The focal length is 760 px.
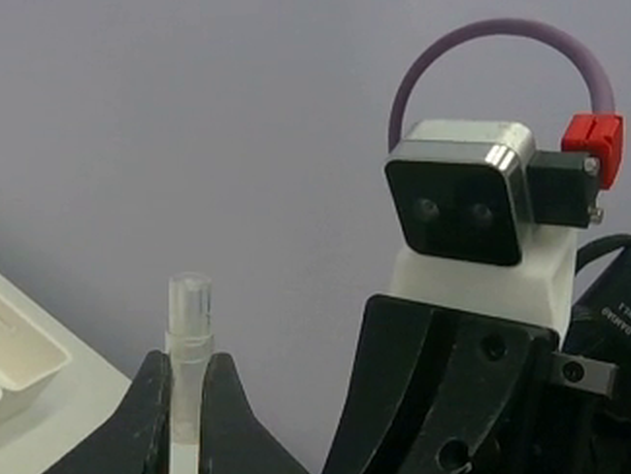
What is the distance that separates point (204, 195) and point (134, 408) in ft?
2.251

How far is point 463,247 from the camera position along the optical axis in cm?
24.7

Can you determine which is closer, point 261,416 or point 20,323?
point 20,323

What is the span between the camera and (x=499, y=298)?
24.3cm

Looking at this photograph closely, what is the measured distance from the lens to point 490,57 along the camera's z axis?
0.704 m

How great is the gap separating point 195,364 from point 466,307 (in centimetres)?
13.2

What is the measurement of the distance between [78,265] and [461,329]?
675mm

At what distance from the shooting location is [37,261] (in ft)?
2.744

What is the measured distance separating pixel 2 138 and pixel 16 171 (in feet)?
0.132

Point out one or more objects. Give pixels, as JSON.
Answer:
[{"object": "clear pen cap", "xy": [191, 321]}]

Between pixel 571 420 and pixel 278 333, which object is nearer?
pixel 571 420

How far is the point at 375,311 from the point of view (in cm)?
24.3

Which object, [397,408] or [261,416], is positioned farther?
[261,416]

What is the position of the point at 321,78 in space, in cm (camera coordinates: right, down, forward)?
(0.4, -15.1, 74.5)

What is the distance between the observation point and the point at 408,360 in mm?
229

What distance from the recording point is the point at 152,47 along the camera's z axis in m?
0.778

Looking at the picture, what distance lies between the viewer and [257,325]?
0.794 m

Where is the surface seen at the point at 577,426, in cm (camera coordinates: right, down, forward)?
(7.6, 5.6, 22.8)
